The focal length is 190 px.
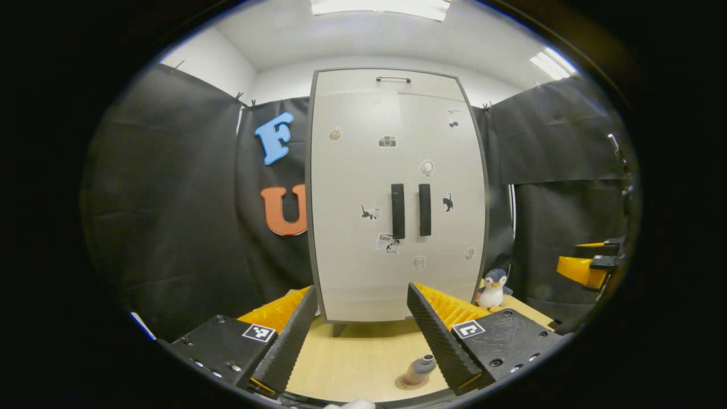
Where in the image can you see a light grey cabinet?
[363, 170]

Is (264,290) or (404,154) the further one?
(264,290)

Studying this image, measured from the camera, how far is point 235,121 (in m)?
0.781

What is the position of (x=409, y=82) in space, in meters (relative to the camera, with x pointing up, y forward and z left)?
(0.459, 0.442, -0.151)

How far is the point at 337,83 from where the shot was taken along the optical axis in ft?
1.464

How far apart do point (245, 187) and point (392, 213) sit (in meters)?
0.917

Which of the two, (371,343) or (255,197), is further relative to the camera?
(255,197)

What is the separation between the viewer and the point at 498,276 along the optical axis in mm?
519

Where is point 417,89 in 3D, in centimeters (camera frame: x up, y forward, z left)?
(42.4, 44.6, -17.2)

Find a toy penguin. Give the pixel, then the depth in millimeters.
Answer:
(492, 288), 525 millimeters

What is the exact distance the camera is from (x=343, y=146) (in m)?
0.428

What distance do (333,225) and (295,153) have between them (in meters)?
0.726

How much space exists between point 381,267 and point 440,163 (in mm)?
333

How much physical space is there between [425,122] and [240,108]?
3.622 ft

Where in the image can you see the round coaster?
[410,383]

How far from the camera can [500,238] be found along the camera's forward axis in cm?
96.6

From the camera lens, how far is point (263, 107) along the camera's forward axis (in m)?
0.894

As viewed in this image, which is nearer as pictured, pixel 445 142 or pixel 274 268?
pixel 445 142

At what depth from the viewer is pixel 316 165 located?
1.425ft

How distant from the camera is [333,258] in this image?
0.431m
